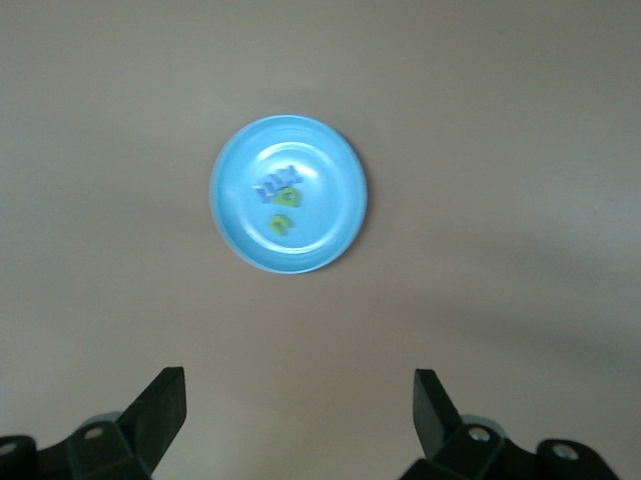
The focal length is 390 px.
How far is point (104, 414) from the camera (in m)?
0.62
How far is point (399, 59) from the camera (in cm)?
45.9
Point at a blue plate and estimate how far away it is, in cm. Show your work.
Pixel: (287, 190)
Opposite edges: (287, 115), (287, 273)
Apparent size = 273 - 115 = 158 px
Real size: about 19.8 cm
Distance = focal length * real size / apparent size = 390 * 19.8 / 158 = 48.9 cm
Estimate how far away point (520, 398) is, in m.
0.49
